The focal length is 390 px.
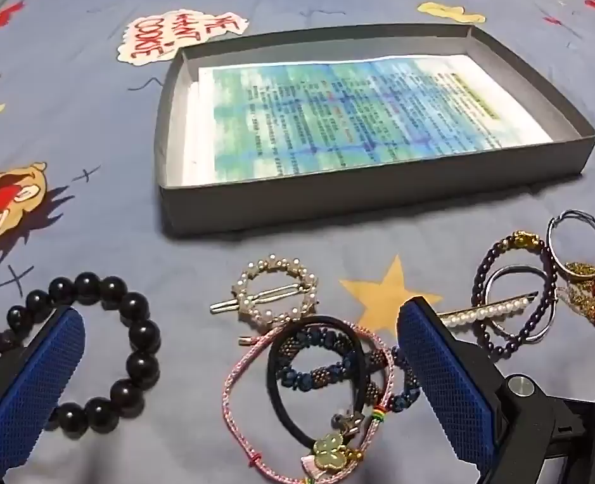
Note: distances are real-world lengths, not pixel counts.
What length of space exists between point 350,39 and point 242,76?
0.105m

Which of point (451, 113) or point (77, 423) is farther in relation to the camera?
point (451, 113)

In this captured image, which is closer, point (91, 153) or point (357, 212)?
point (357, 212)

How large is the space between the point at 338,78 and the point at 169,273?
0.224 metres

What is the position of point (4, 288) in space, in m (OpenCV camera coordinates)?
(-0.158, 0.031, 0.169)

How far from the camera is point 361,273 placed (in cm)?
19.6

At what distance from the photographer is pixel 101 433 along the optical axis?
0.142 meters

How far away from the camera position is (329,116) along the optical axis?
0.278 m

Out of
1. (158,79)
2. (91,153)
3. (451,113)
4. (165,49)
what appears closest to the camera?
(91,153)

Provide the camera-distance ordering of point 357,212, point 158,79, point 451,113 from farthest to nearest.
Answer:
1. point 158,79
2. point 451,113
3. point 357,212

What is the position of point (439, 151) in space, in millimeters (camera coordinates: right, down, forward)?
(100, -59, 253)

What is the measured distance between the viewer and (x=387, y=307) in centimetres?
18.7

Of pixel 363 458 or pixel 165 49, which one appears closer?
pixel 363 458

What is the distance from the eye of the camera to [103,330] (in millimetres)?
166

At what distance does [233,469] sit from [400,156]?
0.675 feet

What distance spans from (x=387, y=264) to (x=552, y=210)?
12.5 centimetres

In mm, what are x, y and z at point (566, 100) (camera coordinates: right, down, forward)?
(214, -99, 236)

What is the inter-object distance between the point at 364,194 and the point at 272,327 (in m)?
0.083

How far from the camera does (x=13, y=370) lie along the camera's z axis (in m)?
0.065

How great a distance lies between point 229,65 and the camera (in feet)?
1.036

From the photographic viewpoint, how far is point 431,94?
296 millimetres

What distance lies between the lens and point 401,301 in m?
0.189

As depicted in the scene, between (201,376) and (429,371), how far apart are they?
0.349 ft
